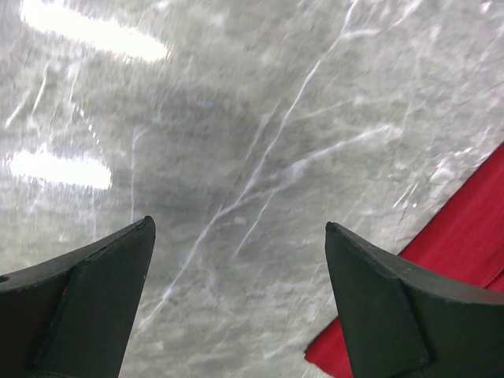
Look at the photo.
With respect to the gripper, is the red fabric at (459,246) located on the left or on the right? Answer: right
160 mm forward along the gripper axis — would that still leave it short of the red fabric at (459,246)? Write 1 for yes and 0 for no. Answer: 0
